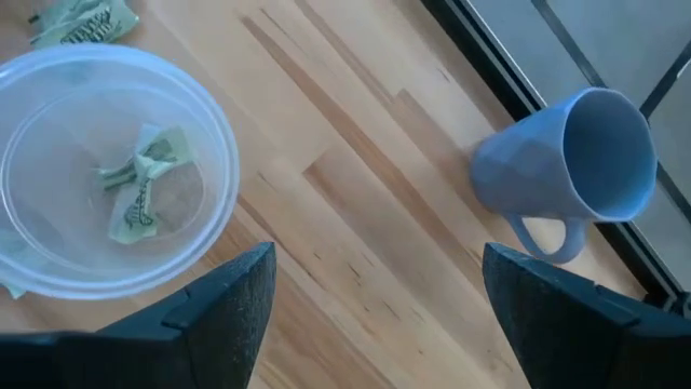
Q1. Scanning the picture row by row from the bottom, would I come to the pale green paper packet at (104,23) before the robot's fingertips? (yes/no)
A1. No.

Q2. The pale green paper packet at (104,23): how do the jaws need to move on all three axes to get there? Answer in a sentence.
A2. Using the gripper's own axes, the move from the fingertips to the pale green paper packet at (104,23) is 164 mm left, 80 mm up and 142 mm forward.

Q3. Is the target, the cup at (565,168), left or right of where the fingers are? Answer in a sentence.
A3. Compared with the jaws, the cup at (565,168) is off to the right.

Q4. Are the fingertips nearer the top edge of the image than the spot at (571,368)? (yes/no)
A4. Yes.

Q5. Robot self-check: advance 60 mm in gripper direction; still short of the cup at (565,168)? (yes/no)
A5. Yes

